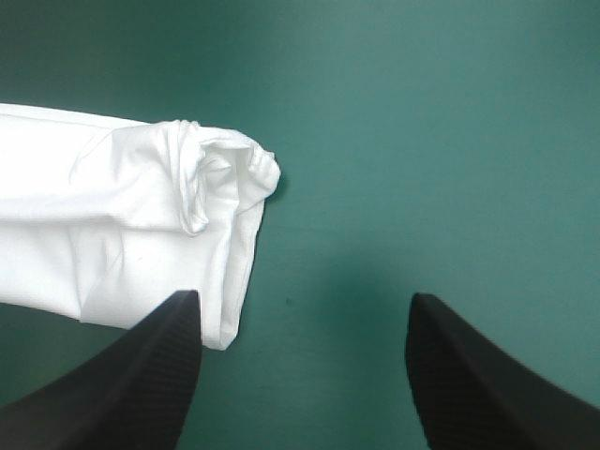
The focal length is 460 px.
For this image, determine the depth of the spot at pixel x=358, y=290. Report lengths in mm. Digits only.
294

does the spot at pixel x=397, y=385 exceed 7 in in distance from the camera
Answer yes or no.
Yes

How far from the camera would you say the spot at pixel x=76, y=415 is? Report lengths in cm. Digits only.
6.6

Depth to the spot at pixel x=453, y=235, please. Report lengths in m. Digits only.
0.291

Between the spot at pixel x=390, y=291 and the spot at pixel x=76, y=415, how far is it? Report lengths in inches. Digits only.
9.6

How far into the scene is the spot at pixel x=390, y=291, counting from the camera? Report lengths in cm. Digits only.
29.1

